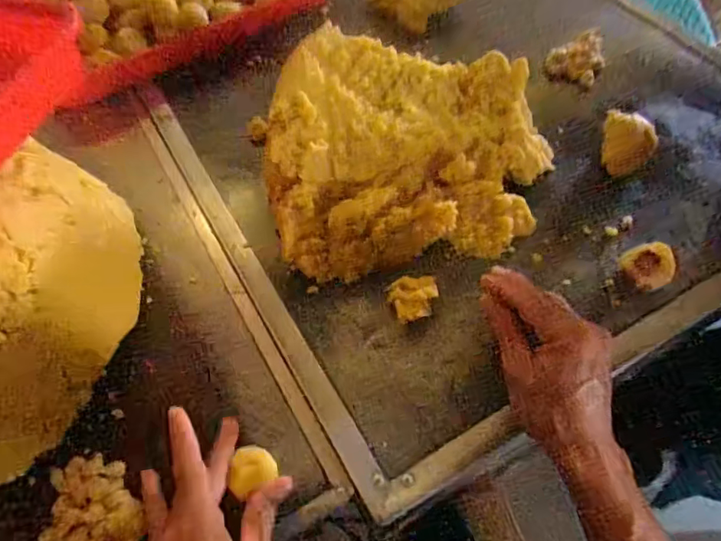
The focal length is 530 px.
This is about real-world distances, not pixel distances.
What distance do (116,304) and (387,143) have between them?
274 millimetres

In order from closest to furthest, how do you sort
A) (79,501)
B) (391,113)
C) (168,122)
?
(79,501), (391,113), (168,122)

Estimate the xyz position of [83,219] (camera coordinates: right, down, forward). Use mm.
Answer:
(-225, -41, 430)

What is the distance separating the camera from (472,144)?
0.506m

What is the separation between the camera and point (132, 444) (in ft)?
1.381

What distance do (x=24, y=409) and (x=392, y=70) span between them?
1.392 feet

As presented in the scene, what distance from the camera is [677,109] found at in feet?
1.946

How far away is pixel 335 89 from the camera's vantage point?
470 millimetres

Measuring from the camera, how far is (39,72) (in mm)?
372

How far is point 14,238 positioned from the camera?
0.371m

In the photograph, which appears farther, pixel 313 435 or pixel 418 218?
pixel 418 218

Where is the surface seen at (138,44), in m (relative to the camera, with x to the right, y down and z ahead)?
(-0.260, -0.264, 0.620)

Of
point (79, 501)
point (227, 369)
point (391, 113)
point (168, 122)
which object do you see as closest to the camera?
point (79, 501)

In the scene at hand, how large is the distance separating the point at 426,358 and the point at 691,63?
1.586 feet

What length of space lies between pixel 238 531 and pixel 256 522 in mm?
14

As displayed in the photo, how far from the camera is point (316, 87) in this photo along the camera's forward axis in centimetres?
46.2

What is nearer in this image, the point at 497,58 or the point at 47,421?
the point at 47,421

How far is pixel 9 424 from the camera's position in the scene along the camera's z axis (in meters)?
0.364

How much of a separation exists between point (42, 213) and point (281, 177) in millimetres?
187

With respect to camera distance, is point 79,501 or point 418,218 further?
point 418,218

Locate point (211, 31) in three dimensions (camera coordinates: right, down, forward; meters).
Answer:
(-0.180, -0.290, 0.642)

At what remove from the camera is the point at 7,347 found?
14.35 inches

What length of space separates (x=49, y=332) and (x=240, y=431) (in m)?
0.160
